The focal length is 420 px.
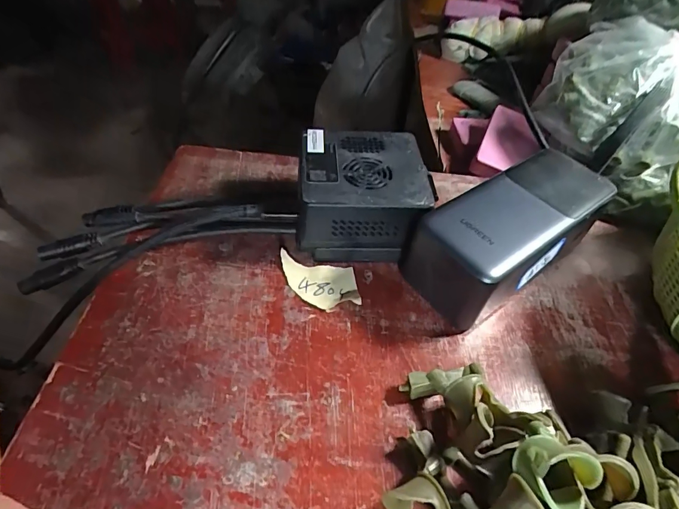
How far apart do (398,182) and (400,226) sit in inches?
1.01

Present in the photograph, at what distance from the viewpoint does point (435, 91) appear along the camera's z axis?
1.553ft

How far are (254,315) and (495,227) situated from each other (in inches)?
5.48

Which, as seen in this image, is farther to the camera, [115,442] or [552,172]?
[552,172]

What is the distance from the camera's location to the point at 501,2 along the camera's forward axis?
607 millimetres

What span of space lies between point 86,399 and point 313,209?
0.144 metres

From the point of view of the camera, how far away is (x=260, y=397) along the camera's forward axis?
202mm

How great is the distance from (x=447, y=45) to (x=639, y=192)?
313mm

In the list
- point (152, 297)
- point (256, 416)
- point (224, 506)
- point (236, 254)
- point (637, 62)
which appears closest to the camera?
point (224, 506)

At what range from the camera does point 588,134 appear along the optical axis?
29.7cm

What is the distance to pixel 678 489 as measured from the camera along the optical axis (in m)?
0.157

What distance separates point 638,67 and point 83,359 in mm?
392

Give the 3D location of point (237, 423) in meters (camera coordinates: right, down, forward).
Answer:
(-0.047, 0.079, 0.193)

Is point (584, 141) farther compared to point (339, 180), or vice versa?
point (584, 141)

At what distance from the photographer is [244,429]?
0.630ft

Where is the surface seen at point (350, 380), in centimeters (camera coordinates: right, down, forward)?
(0.6, 6.4, 21.2)

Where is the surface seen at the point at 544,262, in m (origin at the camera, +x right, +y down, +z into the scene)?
(0.120, 0.005, 0.244)

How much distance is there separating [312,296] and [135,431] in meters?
0.110

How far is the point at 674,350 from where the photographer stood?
23.7cm

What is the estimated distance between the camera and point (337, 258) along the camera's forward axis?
26.1cm

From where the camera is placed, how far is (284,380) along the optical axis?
20.8cm

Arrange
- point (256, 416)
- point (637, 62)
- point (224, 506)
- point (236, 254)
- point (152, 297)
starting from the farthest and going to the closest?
point (637, 62) → point (236, 254) → point (152, 297) → point (256, 416) → point (224, 506)
